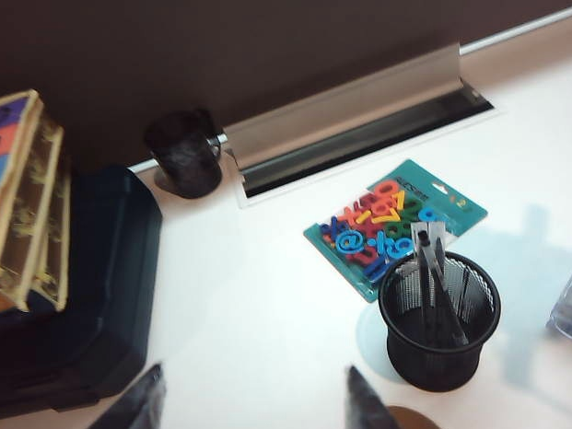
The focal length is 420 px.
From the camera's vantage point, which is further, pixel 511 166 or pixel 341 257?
pixel 511 166

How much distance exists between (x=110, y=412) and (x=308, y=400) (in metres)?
0.349

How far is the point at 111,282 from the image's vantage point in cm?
42.9

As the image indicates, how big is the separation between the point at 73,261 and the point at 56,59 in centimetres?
24.4

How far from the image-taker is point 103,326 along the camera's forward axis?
15.61 inches

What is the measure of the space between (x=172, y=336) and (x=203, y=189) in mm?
216

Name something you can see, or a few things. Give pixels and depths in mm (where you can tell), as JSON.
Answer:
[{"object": "dark mug", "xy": [183, 154], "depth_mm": 555}, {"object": "black mesh cup", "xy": [440, 323]}]

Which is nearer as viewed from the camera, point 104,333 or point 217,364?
point 104,333

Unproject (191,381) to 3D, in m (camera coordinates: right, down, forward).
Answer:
(-0.097, 0.172, 0.433)

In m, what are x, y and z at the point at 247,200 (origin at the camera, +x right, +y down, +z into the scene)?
(-0.054, -0.020, 0.582)

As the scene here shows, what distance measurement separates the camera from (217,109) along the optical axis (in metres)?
0.612

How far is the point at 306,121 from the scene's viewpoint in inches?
24.79

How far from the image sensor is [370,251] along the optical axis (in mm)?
468

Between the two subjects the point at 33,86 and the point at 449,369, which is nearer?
the point at 449,369

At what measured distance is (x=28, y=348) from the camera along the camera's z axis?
0.394 meters

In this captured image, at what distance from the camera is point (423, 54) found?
62.1 cm

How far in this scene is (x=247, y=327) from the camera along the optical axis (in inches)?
18.00

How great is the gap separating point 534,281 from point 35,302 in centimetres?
48.2
